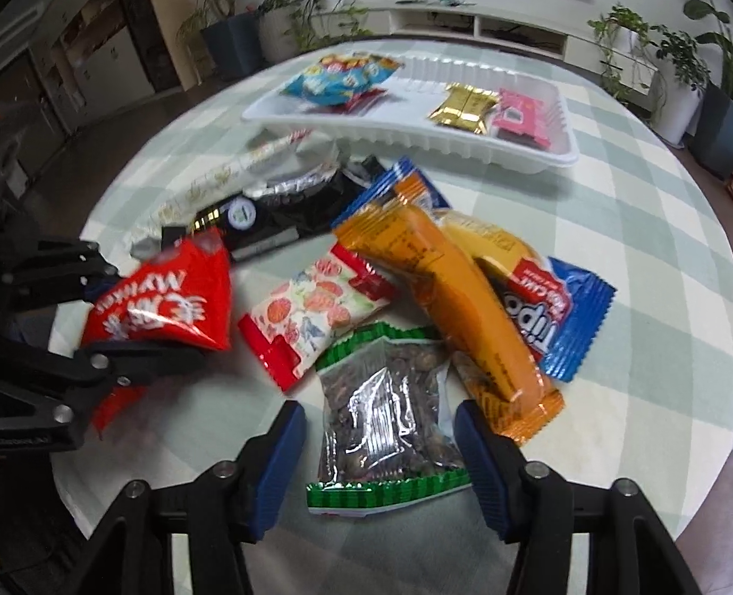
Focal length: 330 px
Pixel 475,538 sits 0.095 metres from the camera.
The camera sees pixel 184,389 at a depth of 0.143 metres.
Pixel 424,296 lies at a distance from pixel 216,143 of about 0.299 metres.
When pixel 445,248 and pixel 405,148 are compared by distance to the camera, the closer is pixel 445,248.
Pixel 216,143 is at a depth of 0.290 metres.
